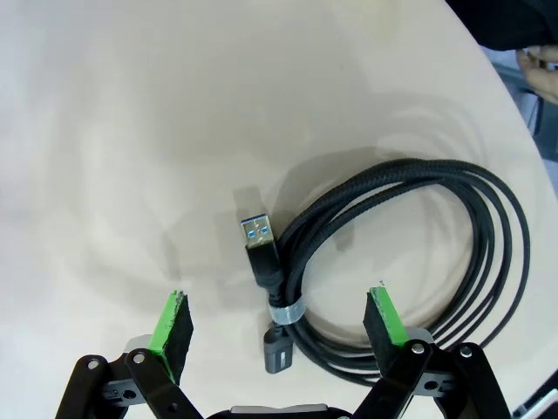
measured distance the surface at x=498, y=79 to the surface at x=309, y=12	11 cm
farther item, the surface at x=404, y=89 vs the surface at x=540, y=324	the surface at x=540, y=324
shallower of the surface at x=67, y=32 and the surface at x=498, y=79	the surface at x=67, y=32
the surface at x=540, y=324 to the surface at x=76, y=159 dist	41 cm
the surface at x=309, y=12 camera depth	11 cm
the surface at x=76, y=159 vs the surface at x=77, y=35 nearer	the surface at x=77, y=35
